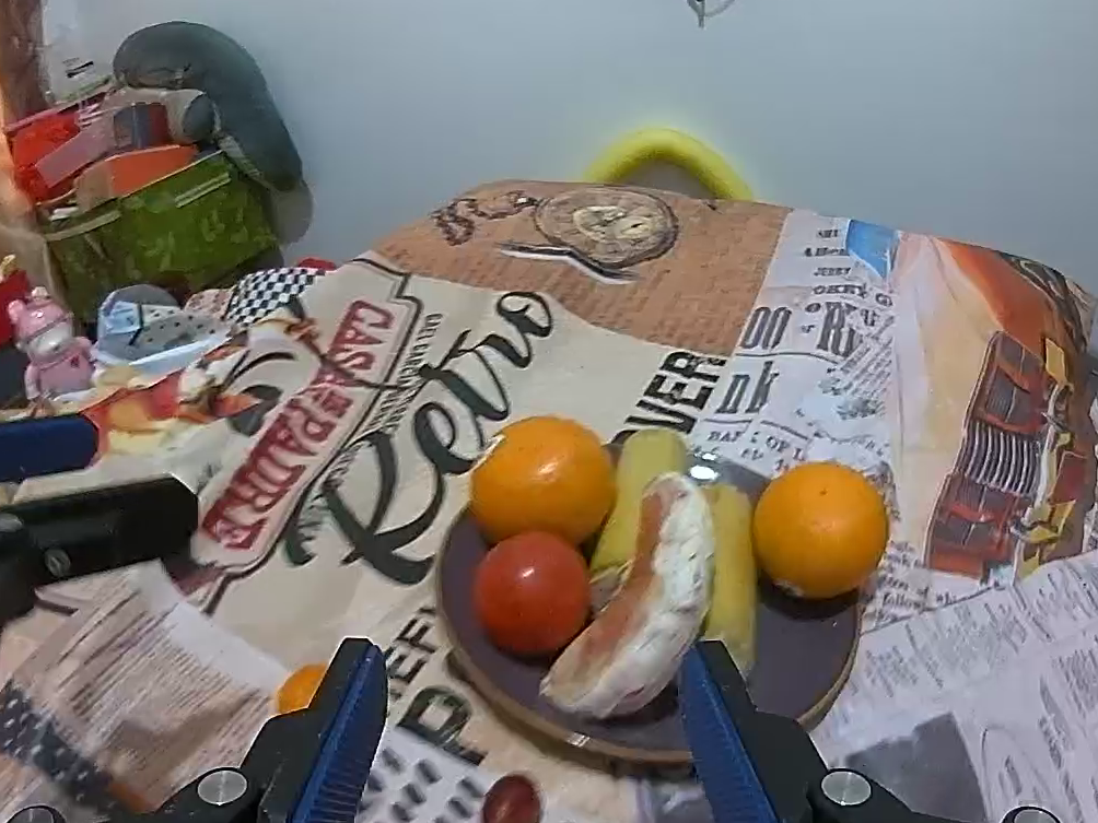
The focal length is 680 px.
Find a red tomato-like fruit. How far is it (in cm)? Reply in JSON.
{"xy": [533, 586], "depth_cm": 25.9}
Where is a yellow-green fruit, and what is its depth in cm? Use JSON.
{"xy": [733, 516], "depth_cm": 30.0}
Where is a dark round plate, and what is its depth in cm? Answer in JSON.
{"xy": [806, 645], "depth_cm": 27.3}
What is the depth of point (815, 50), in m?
0.95
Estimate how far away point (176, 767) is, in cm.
24.7
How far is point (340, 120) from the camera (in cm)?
136.2
